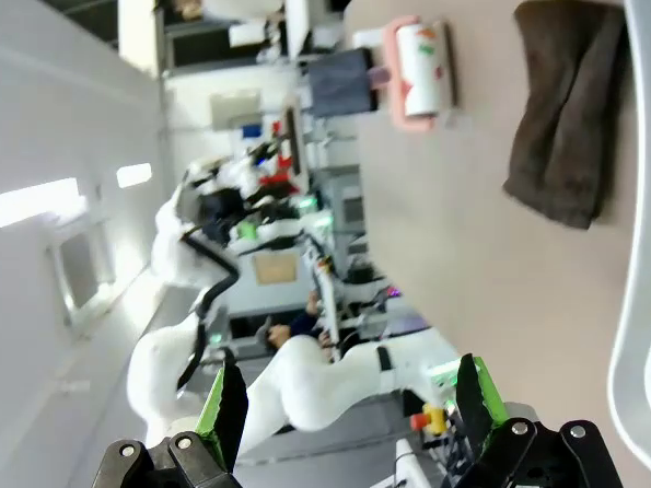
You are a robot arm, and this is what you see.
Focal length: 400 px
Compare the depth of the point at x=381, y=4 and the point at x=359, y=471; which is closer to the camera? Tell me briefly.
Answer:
Going with the point at x=381, y=4.
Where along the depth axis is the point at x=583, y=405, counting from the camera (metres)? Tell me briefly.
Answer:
Close to 0.265 m.
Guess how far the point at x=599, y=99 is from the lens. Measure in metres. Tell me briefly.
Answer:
Estimated at 0.204 m.
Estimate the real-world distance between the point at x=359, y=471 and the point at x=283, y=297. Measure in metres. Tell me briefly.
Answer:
Close to 3.033 m.
